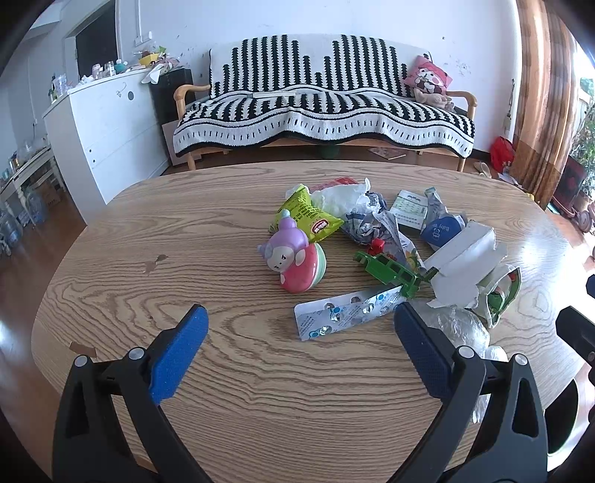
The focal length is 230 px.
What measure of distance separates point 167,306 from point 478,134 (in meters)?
2.557

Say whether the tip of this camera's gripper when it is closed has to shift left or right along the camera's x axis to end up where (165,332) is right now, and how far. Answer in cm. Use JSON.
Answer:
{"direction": "left", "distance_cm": 5.5}

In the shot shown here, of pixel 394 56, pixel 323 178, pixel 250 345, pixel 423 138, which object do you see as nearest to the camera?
pixel 250 345

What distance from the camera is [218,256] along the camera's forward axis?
28.0 centimetres

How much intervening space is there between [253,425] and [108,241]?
0.389m

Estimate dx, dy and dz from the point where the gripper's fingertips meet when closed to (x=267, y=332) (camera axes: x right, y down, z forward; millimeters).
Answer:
(-29, 53, 74)

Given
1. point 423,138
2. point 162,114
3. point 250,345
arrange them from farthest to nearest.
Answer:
point 162,114
point 423,138
point 250,345

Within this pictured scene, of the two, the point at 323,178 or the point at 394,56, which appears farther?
the point at 394,56

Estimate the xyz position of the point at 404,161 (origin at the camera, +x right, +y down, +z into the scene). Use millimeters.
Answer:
(795, -600, 1507)

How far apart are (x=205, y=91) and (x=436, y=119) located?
4.751 ft

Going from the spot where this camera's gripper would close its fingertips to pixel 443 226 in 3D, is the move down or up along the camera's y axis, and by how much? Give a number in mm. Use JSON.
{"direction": "up", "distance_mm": 52}

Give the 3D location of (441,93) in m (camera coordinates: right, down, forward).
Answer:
(0.920, -0.954, 1.021)

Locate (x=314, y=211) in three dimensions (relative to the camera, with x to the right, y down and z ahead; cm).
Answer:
(1.8, -3.3, 25.0)

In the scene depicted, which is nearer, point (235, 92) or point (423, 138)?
point (423, 138)

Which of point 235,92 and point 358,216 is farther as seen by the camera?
point 235,92

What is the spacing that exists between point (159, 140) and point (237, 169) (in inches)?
56.56

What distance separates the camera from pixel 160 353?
0.064 m

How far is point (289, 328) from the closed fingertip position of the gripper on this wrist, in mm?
92

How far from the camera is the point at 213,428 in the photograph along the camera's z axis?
5.23 inches

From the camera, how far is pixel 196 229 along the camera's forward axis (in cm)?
32.0

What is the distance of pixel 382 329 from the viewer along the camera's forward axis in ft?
0.656

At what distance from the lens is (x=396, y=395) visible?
150 mm

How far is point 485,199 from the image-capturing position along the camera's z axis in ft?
1.196

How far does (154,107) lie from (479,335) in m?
1.954

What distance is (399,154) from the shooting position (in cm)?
158.5

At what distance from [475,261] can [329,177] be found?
29.8cm

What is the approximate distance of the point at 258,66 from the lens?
1165 millimetres
